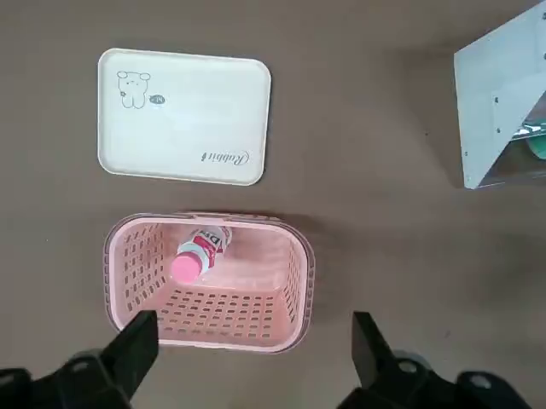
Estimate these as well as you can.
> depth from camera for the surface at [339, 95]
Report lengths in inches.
about 23.1 inches
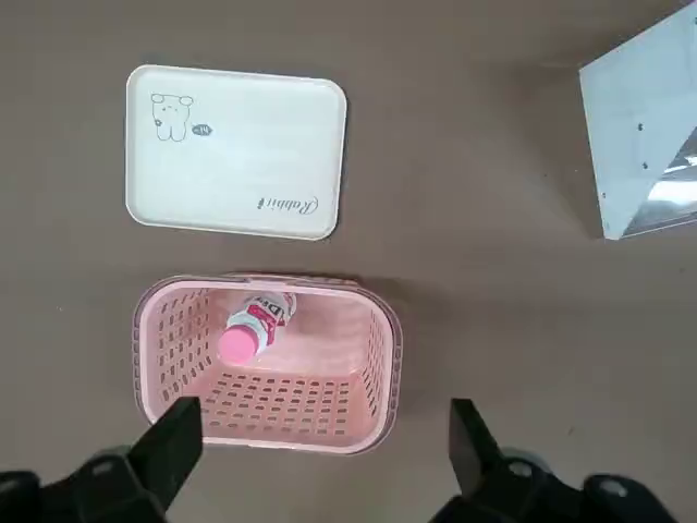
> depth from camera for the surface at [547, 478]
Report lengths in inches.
about 3.7 inches
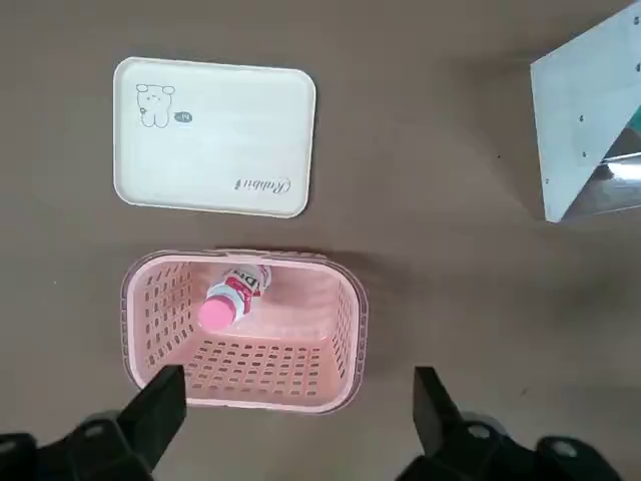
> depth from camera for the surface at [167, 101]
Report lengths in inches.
about 23.4 inches
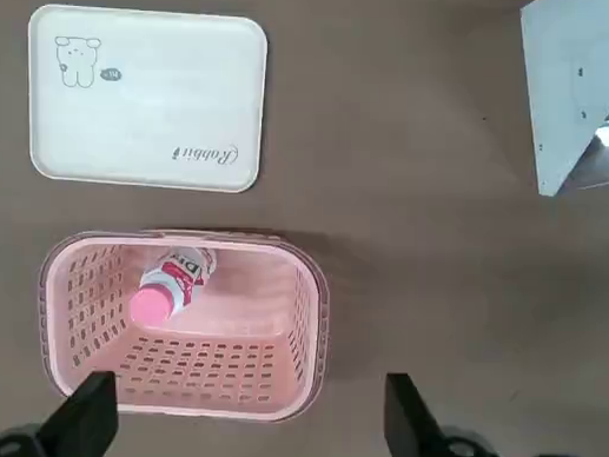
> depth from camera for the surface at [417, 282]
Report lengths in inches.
about 25.3 inches
